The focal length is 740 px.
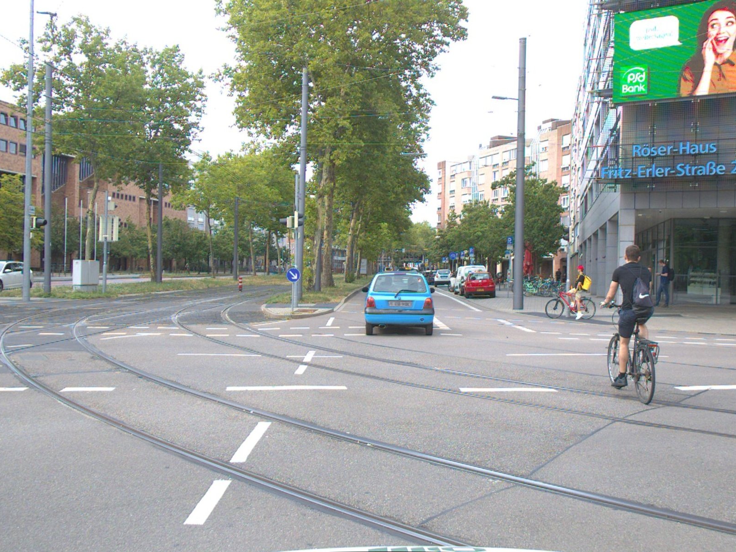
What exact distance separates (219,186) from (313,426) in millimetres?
70954

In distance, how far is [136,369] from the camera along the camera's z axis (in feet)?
37.6

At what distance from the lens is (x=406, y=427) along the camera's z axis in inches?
296

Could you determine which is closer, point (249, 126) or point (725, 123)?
point (725, 123)

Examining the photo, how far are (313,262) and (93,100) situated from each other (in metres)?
13.6

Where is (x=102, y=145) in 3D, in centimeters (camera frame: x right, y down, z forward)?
(-1446, -676, 4080)

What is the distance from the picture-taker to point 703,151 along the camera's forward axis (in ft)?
90.6

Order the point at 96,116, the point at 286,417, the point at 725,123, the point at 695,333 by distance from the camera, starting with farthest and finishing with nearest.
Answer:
the point at 96,116, the point at 725,123, the point at 695,333, the point at 286,417

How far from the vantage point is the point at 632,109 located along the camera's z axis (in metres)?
28.9

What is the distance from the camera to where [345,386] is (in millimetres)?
10130

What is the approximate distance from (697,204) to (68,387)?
24581 millimetres

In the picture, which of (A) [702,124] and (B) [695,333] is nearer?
(B) [695,333]

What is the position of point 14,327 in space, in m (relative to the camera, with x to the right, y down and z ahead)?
(-8.75, 1.22, 18.63)

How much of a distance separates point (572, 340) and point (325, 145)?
65.6 feet

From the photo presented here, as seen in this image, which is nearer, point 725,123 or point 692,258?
point 725,123

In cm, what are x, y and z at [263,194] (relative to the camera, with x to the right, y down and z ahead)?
(-1085, -803, 7726)

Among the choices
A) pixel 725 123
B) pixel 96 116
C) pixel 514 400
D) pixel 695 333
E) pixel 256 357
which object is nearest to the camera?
pixel 514 400

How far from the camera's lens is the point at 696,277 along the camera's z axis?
3466cm

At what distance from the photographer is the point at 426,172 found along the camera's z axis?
205 feet

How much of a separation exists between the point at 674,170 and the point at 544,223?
29.8 m

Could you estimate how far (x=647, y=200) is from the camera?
2865 cm

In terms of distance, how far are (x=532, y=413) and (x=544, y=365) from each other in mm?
4036

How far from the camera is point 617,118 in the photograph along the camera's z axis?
28.1 meters
